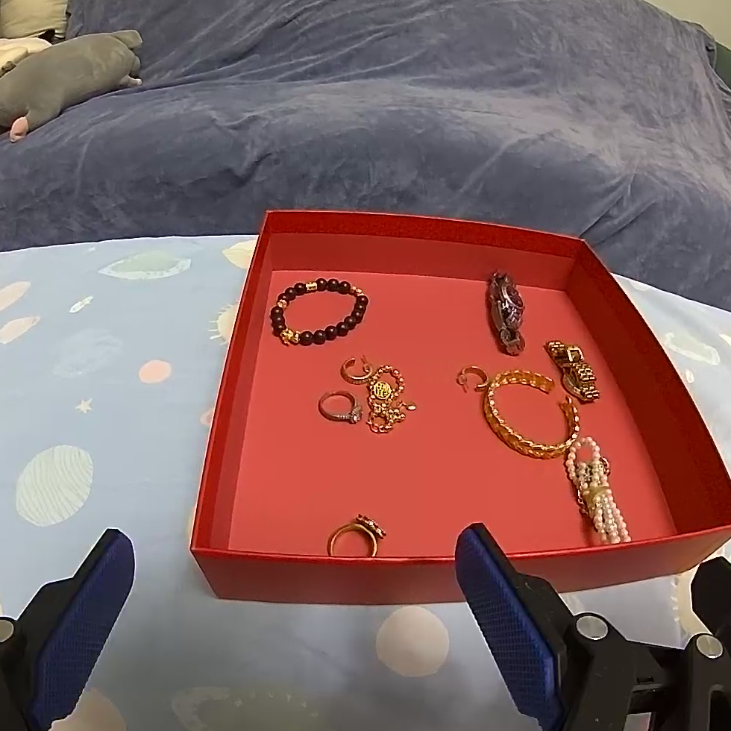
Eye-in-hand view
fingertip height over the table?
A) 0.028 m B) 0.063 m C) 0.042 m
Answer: B
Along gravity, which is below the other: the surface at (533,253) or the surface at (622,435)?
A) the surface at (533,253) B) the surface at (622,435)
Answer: B
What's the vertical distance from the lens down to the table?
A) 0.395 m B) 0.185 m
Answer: B
